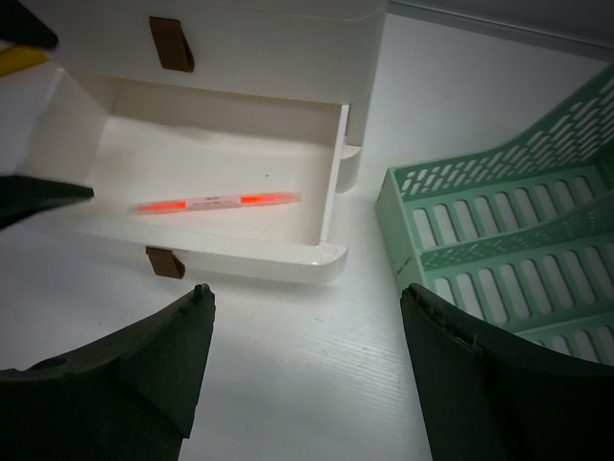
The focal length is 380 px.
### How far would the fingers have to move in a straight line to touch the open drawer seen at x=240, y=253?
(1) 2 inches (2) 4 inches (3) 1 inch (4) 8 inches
2

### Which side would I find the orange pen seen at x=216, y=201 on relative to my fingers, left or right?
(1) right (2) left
2

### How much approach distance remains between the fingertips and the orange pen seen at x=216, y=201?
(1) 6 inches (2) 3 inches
1

